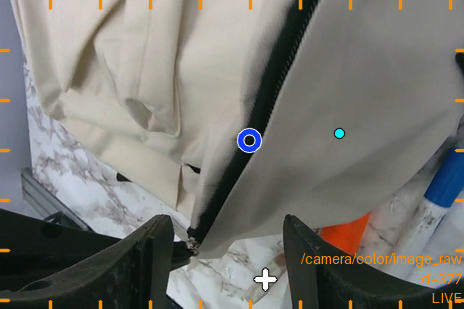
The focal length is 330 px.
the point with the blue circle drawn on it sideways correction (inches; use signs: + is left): -0.4
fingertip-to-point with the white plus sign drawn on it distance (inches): 5.4
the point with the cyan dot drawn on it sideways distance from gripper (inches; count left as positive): -1.9
